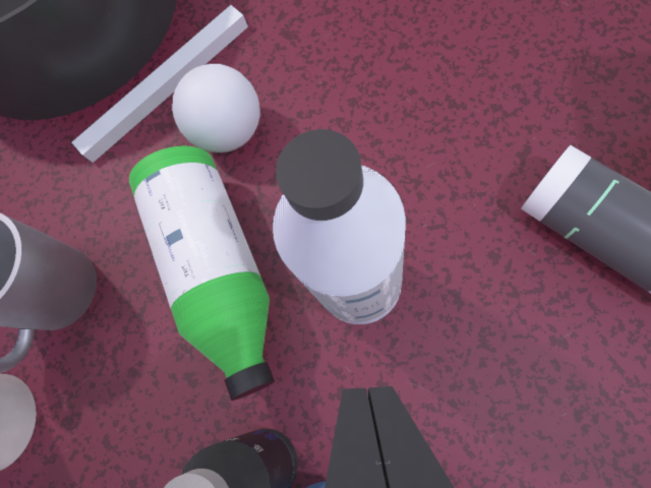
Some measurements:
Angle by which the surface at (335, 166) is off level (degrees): 0°
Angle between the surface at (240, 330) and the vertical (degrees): 49°
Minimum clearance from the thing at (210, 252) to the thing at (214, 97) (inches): 0.2 in
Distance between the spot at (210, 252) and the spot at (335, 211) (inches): 6.3 in
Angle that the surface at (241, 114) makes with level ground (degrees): 65°
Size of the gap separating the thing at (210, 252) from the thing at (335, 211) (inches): 1.2 in
